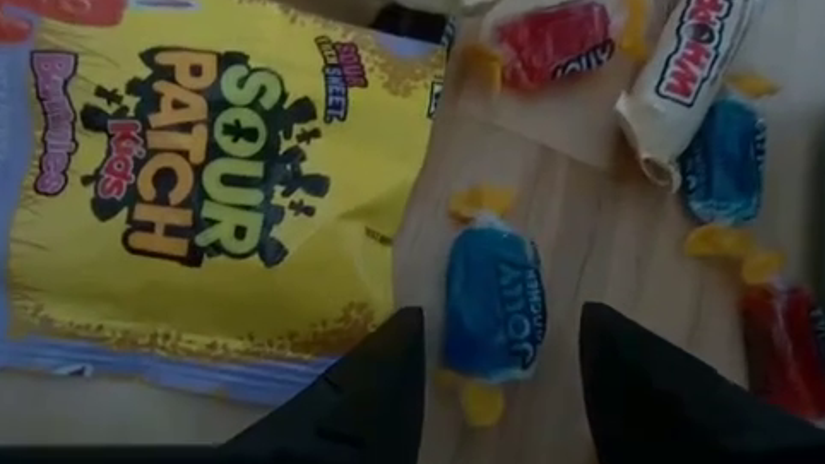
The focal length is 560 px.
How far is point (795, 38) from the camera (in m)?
0.168
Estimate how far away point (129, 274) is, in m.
0.092
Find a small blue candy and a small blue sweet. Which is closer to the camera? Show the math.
Small blue candy: at (493, 271), depth: about 11.1 cm
Small blue sweet: at (723, 160), depth: about 13.6 cm
Depths: 11.1 < 13.6
Answer: small blue candy
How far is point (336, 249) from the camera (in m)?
0.102
